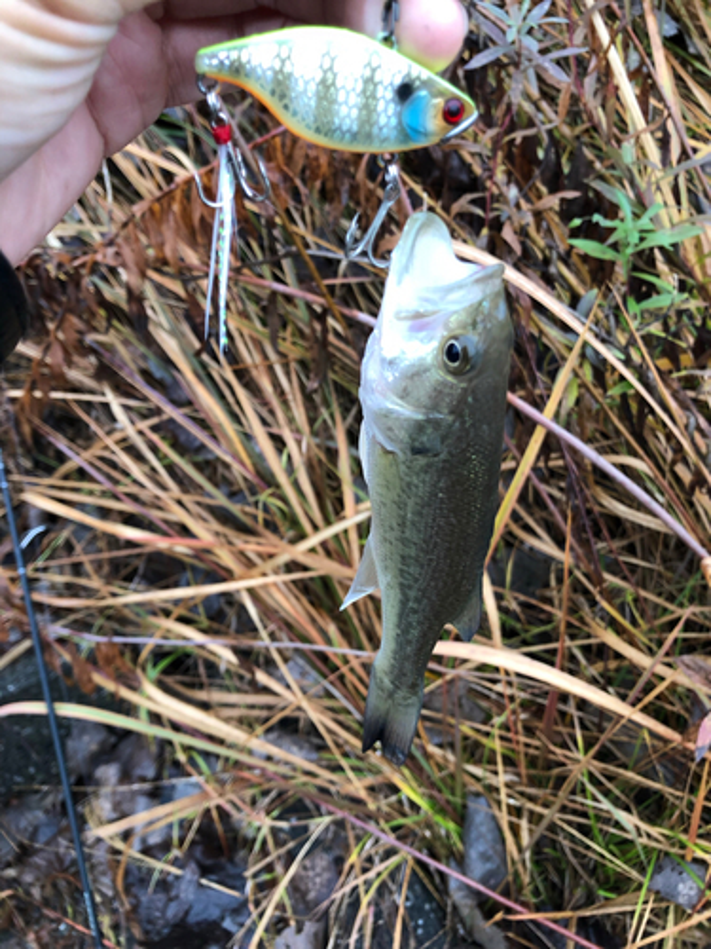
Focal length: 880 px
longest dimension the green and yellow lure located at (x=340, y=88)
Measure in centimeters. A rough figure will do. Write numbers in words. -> Seven centimetres.
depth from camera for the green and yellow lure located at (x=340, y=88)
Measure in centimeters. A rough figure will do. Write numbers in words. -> Twenty-two centimetres.
